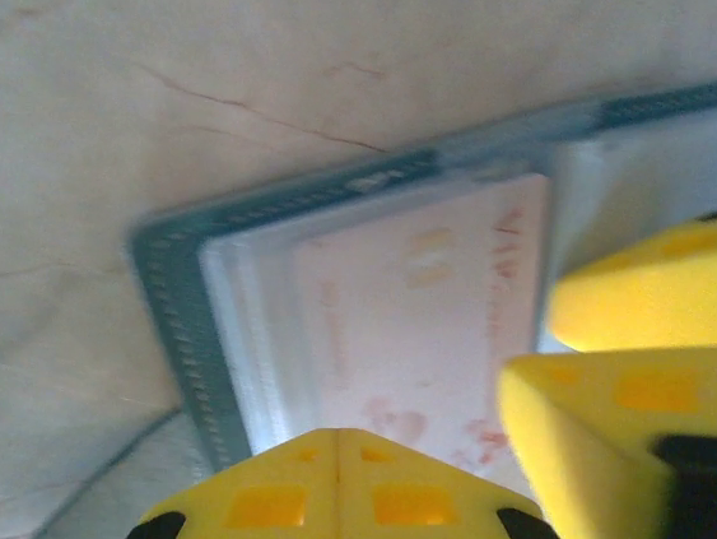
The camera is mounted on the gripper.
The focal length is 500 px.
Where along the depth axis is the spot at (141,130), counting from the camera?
It's roughly 7.3 centimeters from the lens.

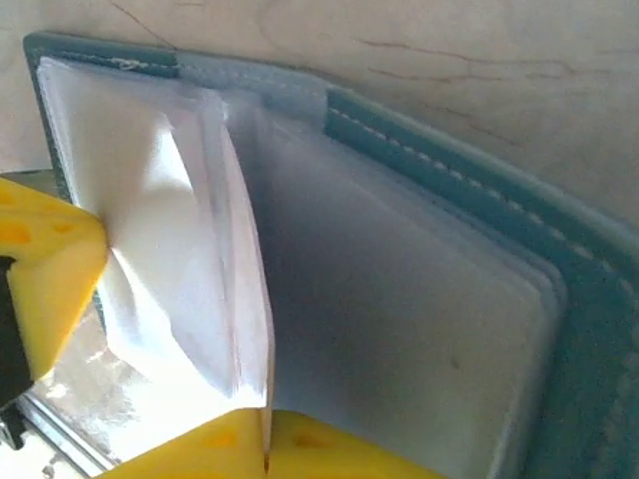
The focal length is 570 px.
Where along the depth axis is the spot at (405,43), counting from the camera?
It's roughly 8.5 centimeters from the lens.

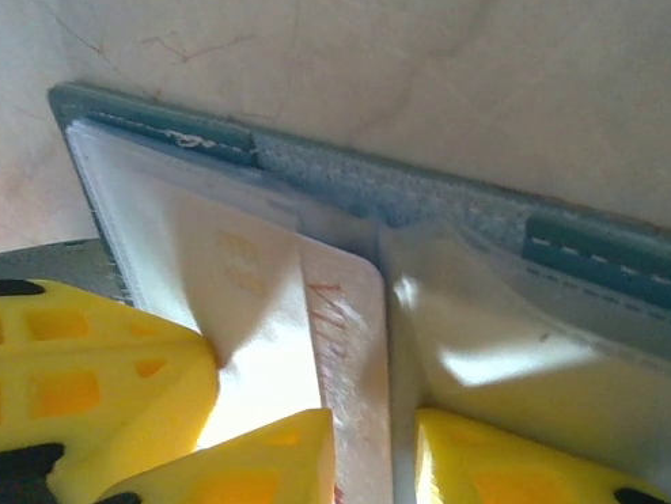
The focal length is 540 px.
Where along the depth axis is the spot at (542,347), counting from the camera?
It's roughly 6.6 centimeters from the lens.

